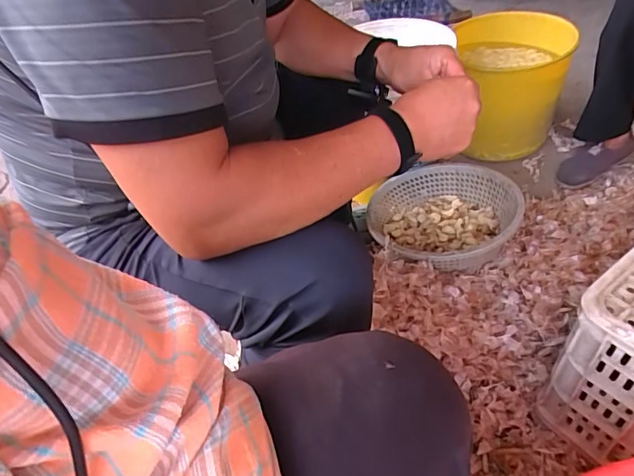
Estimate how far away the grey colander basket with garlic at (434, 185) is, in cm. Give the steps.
Endpoints: (365, 217), (524, 217)
Physical size ≈ 33.3 cm
Apparent size = 524 - 365 = 159 px
Focal length ≈ 440 px
Distance from the camera = focal length * physical size / apparent size = 440 * 33.3 / 159 = 92.2 cm
